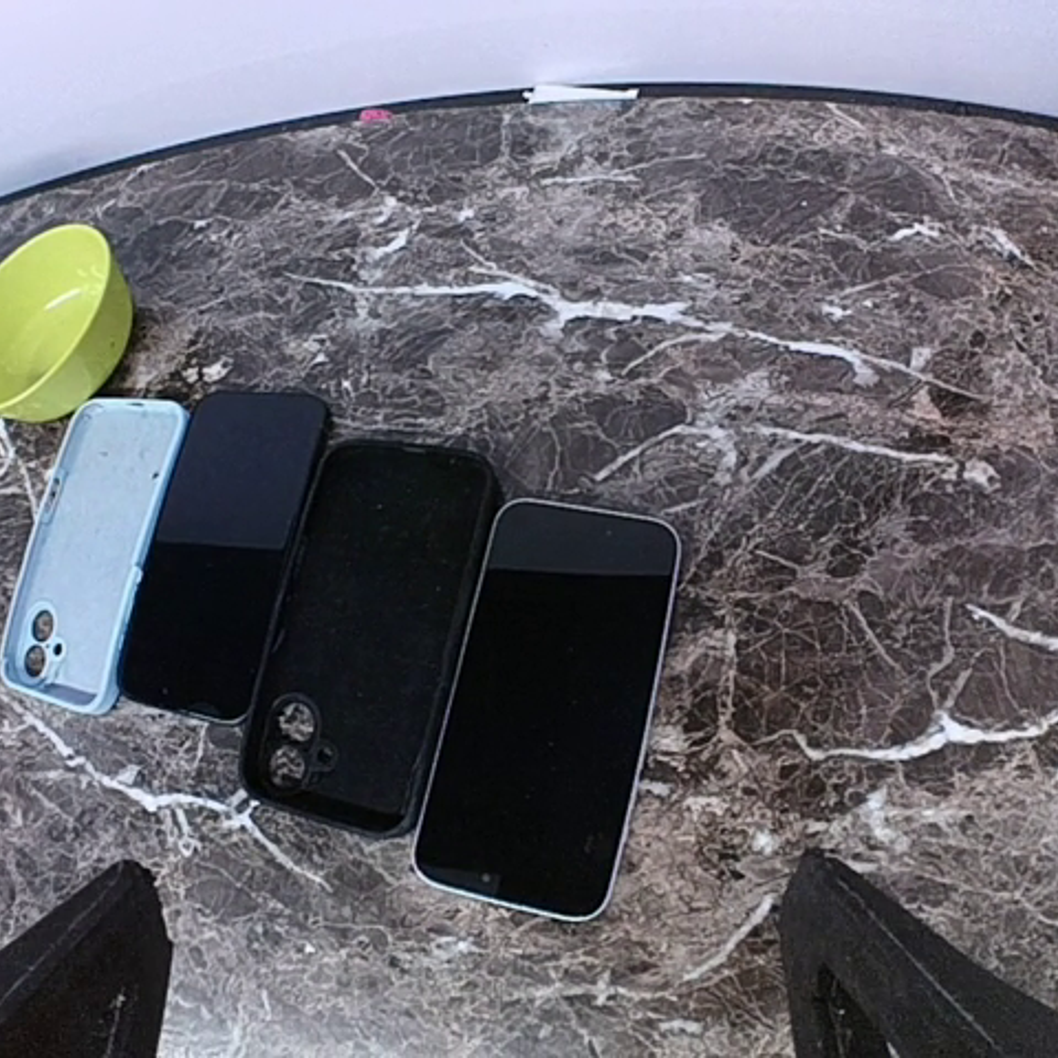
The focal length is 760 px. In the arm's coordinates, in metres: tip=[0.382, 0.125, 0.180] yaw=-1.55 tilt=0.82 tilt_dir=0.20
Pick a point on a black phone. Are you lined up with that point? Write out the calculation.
Black phone: pixel (236, 494)
Where the gripper would land if it went straight down: (568, 843)
Error right in the image: about -0.137 m
Error up in the image: about 0.141 m
Image right, in the arm's axes = (cos(yaw), sin(yaw)) = (cos(-1.55), sin(-1.55)) = (0.021, -1.000)
Image up, in the arm's axes = (-sin(yaw), cos(yaw)) = (1.000, 0.021)
Move = error right * image right + error up * image up = -0.137 * (0.021, -1.000) + 0.141 * (1.000, 0.021) = (0.138, 0.140) m
Target = tip + move = (0.382, 0.125) + (0.138, 0.140) = (0.520, 0.265) m
Length of the move = sqrt(0.138^2 + 0.140^2) = 0.197 m
Lined up (within 0.02 m)? 0.197 >= 0.02, so no
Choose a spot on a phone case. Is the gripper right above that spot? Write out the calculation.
Phone case: pixel (84, 556)
Where the gripper would land if it went straight down: (568, 843)
Error right in the image: about -0.223 m
Error up in the image: about 0.120 m
Image right, in the arm's axes = (cos(yaw), sin(yaw)) = (cos(-1.55), sin(-1.55)) = (0.021, -1.000)
Image up, in the arm's axes = (-sin(yaw), cos(yaw)) = (1.000, 0.021)
Move = error right * image right + error up * image up = -0.223 * (0.021, -1.000) + 0.120 * (1.000, 0.021) = (0.115, 0.226) m
Target = tip + move = (0.382, 0.125) + (0.115, 0.226) = (0.497, 0.351) m
Length of the move = sqrt(0.115^2 + 0.226^2) = 0.254 m
Lined up (within 0.02 m)? 0.254 >= 0.02, so no
